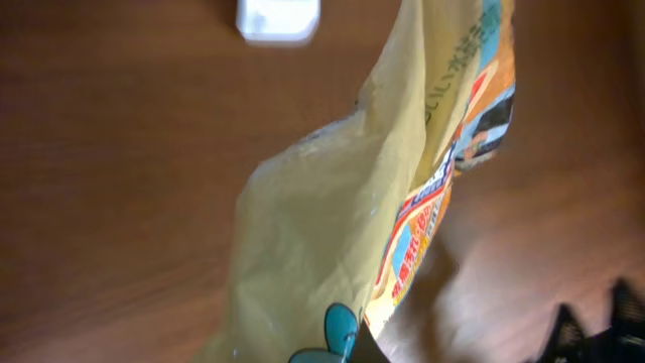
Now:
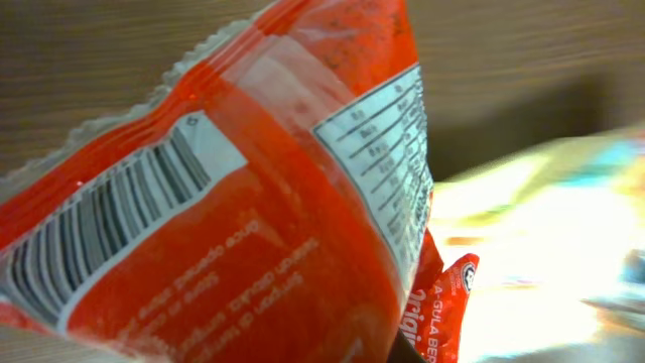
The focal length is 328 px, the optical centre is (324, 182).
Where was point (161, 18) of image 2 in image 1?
[200, 84]
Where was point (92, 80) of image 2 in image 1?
[165, 115]
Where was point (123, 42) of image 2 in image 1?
[181, 96]
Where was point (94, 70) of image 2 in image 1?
[166, 110]
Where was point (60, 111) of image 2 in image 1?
[148, 131]
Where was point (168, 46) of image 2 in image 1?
[205, 98]
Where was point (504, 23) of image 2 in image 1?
[358, 87]
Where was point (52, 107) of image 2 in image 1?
[143, 129]
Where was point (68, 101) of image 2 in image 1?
[152, 126]
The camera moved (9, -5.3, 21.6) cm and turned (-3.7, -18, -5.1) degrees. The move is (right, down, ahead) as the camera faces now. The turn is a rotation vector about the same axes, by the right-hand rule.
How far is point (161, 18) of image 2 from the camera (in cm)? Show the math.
Same point in image 1: (200, 84)
Lens distortion: small
Corrected for the turn = (200, 84) rotated by (3.7, 18, 5.1) degrees = (317, 61)
Shift in x = 317 - 161 = 156 px
Pixels from centre = 317 - 324 = -7 px
Depth = (focal length * move right - pixels from centre * move ahead) / shift = (328 * 9 - (-7) * 21.6) / 156 = (2952 - (-151.2)) / 156 = 3103.2 / 156 = 19.9 cm
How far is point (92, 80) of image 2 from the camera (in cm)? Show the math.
Same point in image 1: (165, 115)
Lens distortion: small
Corrected for the turn = (165, 115) rotated by (3.7, 18, 5.1) degrees = (284, 91)
Shift in x = 284 - 92 = 192 px
Pixels from centre = 284 - 324 = -40 px
Depth = (focal length * move right - pixels from centre * move ahead) / shift = (328 * 9 - (-40) * 21.6) / 192 = (2952 - (-864)) / 192 = 3816 / 192 = 19.9 cm
